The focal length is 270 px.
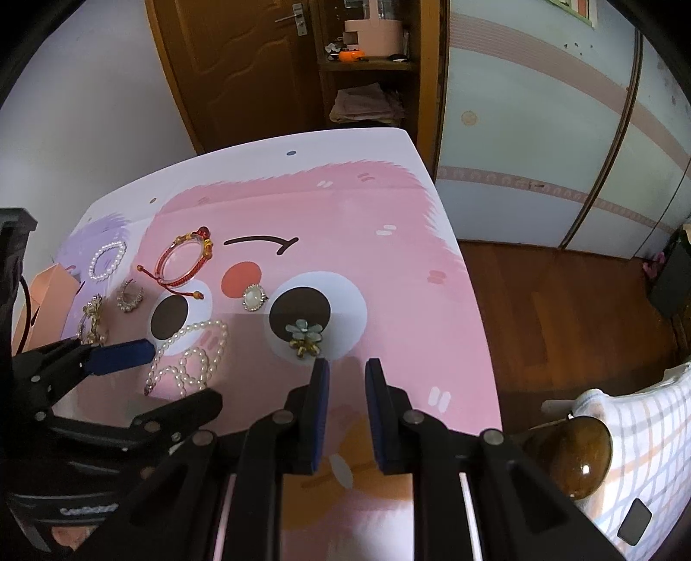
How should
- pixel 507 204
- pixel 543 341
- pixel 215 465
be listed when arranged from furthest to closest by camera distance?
1. pixel 507 204
2. pixel 543 341
3. pixel 215 465

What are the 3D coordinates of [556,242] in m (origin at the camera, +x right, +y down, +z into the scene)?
(1.028, -0.269, 0.968)

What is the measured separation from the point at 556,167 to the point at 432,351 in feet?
3.34

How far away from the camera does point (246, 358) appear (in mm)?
157

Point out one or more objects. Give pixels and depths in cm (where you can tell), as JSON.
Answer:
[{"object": "peach box", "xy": [45, 294]}, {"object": "flower brooch", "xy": [304, 337], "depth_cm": 16.3}]

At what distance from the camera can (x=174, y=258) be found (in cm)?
21.3

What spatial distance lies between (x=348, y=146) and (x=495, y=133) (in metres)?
0.66

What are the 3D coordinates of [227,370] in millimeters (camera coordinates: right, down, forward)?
(-76, 47, 153)

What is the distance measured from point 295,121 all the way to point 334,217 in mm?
1360

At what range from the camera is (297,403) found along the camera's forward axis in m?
0.09

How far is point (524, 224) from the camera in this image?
0.92 meters

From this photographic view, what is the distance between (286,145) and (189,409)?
0.34 meters

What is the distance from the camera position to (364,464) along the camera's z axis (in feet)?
0.39

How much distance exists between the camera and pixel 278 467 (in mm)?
65

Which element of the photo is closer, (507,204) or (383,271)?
(383,271)

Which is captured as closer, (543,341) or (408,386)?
(408,386)

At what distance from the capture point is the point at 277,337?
0.16m

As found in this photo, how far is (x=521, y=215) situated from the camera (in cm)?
88.4
